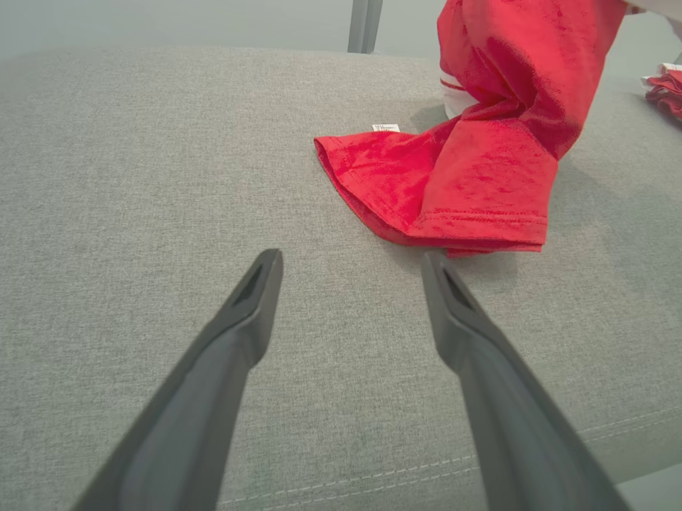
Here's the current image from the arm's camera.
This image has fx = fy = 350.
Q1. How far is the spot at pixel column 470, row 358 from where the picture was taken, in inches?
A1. Somewhere near 2.9in.

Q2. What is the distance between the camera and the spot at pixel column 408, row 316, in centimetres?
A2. Roughly 21.9cm from the viewpoint.

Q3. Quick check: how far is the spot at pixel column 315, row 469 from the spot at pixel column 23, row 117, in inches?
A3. The distance is about 14.4in.

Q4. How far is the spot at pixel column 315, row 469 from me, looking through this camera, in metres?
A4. Looks like 0.178m.

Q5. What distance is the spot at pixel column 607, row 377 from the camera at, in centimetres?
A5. About 22.3cm.

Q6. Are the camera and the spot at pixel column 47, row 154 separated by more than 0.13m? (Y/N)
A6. Y

